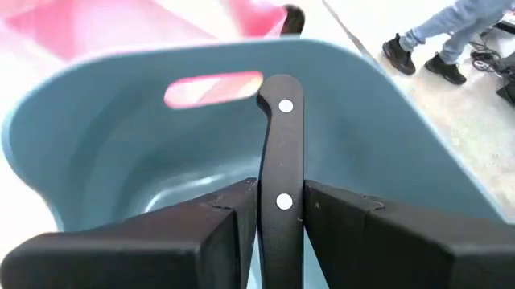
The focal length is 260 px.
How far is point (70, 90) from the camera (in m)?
0.110
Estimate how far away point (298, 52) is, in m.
0.150
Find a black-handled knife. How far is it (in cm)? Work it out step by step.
Pixel: (281, 152)
Edges: (260, 181), (303, 181)
Size in the image = 303 - 260 = 43 px
Actual size: about 1.7 cm
Depth = focal length * actual size / size in the image = 260 * 1.7 / 43 = 10.3 cm
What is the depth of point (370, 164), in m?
0.165
